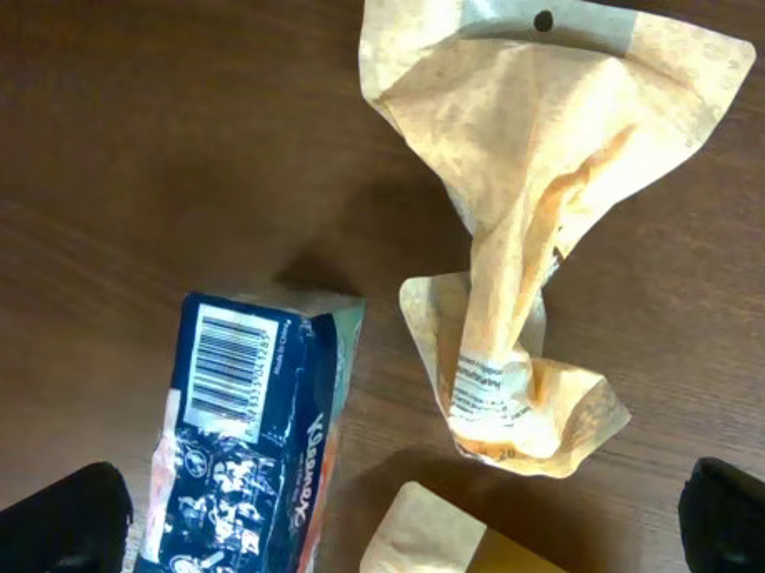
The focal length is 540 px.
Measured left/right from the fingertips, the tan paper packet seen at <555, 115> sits 4.9 centimetres to the right.
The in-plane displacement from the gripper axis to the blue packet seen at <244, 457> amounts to 6.4 centimetres to the left and 6.5 centimetres down.
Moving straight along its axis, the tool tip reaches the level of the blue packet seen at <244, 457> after 8.1 centimetres.
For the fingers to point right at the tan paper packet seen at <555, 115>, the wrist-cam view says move up.
